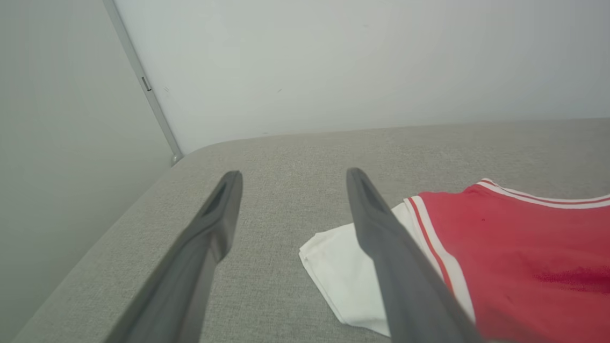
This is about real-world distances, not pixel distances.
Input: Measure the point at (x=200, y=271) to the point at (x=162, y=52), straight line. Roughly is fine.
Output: Approximately 29 inches
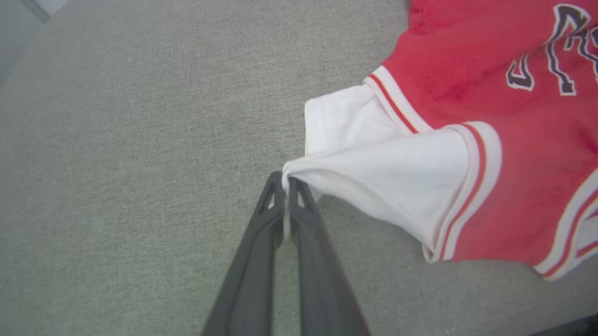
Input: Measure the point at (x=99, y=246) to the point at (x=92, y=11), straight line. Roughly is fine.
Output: Approximately 13 inches
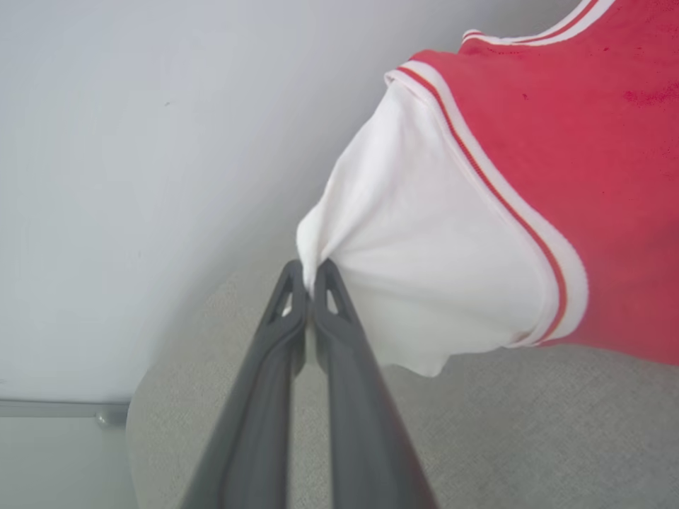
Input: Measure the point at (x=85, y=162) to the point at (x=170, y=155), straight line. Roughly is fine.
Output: Approximately 4 inches
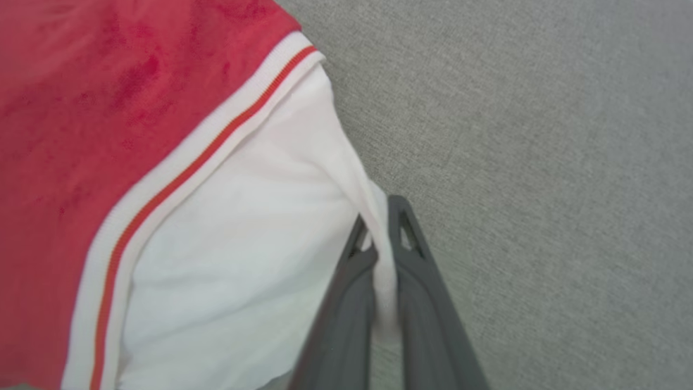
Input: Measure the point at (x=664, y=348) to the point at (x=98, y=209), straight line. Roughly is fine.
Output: Approximately 11 inches
